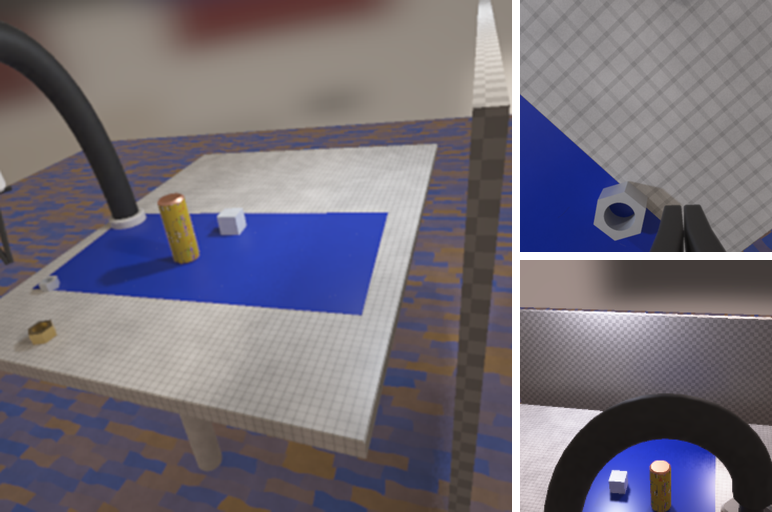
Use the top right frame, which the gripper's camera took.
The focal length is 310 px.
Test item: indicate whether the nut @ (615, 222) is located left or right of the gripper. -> Left.
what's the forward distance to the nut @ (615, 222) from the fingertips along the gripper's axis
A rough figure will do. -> 9 cm.
